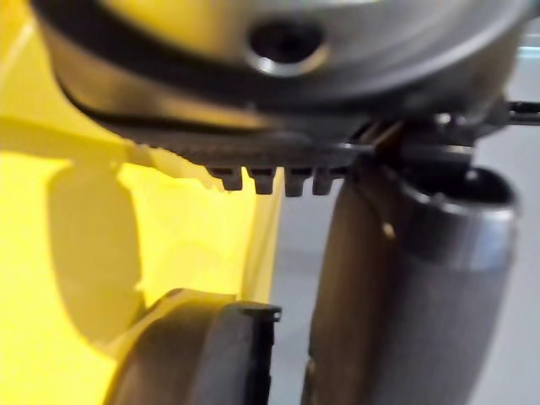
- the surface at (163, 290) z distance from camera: 14.8 centimeters
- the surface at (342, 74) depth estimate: 4.3 centimeters
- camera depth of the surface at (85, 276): 10.1 centimeters
